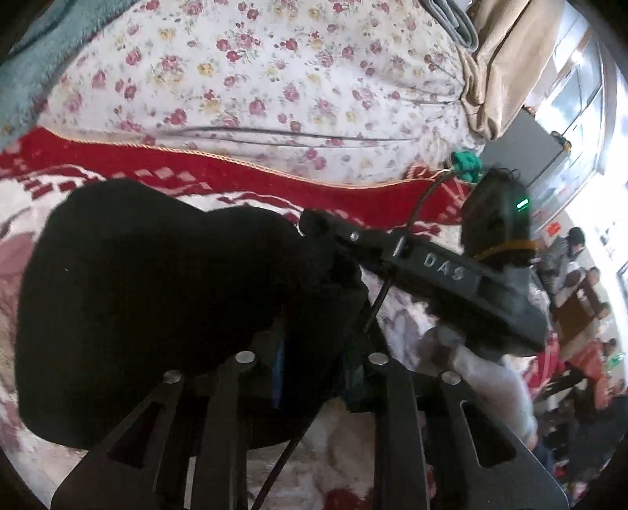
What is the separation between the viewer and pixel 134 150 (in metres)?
0.237

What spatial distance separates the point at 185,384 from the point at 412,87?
2.037ft

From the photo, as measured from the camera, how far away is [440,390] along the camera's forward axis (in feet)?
0.207

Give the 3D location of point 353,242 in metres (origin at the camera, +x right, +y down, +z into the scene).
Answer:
(0.024, -0.008, 0.135)

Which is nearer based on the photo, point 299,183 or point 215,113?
point 215,113

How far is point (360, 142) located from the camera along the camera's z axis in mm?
402

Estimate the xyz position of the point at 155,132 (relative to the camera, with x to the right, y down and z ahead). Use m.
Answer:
(-0.218, -0.174, 0.253)

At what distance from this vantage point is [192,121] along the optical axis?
0.267 m

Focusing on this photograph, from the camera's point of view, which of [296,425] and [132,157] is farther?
[132,157]

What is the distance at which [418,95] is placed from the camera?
438 millimetres

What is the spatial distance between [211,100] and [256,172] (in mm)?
132

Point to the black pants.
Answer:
(157,306)

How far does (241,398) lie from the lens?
6.3cm

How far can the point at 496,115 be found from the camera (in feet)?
1.505

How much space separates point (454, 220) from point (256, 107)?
1.283 ft

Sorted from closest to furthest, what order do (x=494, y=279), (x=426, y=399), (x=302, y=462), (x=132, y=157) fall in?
(x=426, y=399), (x=494, y=279), (x=302, y=462), (x=132, y=157)

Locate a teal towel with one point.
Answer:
(43, 59)

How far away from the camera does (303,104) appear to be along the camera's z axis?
0.331m

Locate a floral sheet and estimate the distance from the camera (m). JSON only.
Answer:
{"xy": [294, 79], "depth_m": 0.311}

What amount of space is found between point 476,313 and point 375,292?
6.86 inches

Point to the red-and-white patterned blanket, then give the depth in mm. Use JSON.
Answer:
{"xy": [243, 177], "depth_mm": 311}
